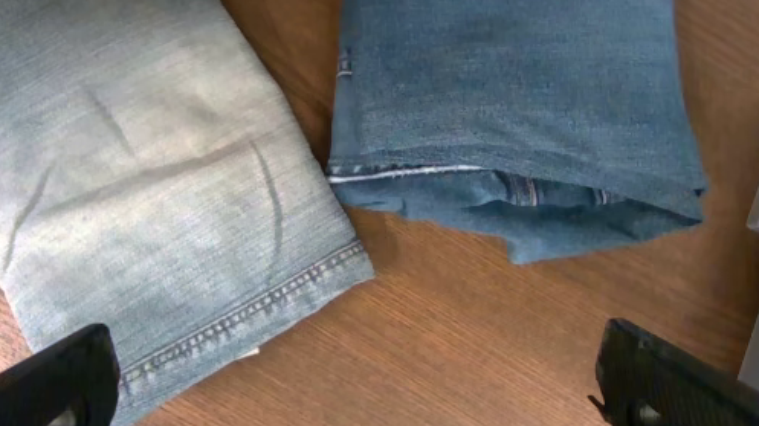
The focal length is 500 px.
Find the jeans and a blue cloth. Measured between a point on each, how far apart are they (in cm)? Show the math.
Jeans: at (165, 225), depth ≈ 24.5 cm
Blue cloth: at (515, 136), depth ≈ 24.1 cm
Difference across the image ≈ 17.7 cm
Depth difference = 24.5 − 24.1 = 0.4 cm
Total distance = √(difference across the image² + depth difference²) = √(17.7² + 0.4²) = 17.7 cm
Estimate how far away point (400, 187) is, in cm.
26.5
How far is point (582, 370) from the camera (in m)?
0.28
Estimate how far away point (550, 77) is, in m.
0.25
